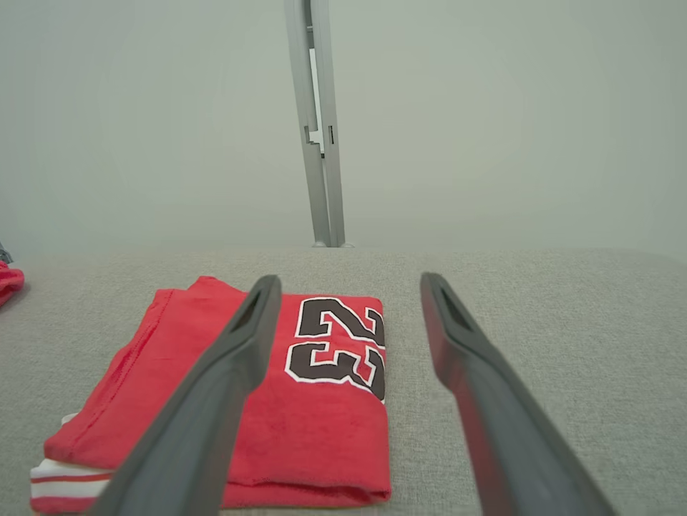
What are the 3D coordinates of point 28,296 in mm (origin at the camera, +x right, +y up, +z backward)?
(-405, -49, -436)

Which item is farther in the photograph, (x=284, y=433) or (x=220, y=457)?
(x=284, y=433)

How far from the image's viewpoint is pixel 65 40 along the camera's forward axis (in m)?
0.719

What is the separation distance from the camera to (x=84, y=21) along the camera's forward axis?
69.7 cm

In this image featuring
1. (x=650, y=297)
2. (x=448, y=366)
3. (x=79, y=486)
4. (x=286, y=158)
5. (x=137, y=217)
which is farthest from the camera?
(x=137, y=217)

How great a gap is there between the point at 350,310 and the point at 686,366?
0.265 m

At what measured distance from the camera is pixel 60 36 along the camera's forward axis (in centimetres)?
71.7

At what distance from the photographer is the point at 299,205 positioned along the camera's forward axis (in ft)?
2.657

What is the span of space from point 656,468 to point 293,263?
14.95 inches

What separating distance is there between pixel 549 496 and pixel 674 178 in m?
0.872

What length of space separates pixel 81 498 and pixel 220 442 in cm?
21.9

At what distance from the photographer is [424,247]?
31.36 inches

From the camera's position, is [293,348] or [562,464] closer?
[562,464]

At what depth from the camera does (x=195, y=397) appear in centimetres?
6.7

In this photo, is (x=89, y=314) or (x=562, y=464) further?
(x=89, y=314)

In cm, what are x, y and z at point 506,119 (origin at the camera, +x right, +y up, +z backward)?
(30.5, 25.9, -66.2)

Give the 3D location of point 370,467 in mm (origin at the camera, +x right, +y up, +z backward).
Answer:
(15, -116, -195)

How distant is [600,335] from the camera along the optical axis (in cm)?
30.4

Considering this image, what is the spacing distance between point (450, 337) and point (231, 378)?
5.0 cm

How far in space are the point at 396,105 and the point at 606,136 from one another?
39.0cm

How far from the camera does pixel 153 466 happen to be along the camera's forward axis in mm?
55

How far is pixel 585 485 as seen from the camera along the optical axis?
5.3cm

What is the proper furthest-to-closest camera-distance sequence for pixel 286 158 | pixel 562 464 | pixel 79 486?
1. pixel 286 158
2. pixel 79 486
3. pixel 562 464
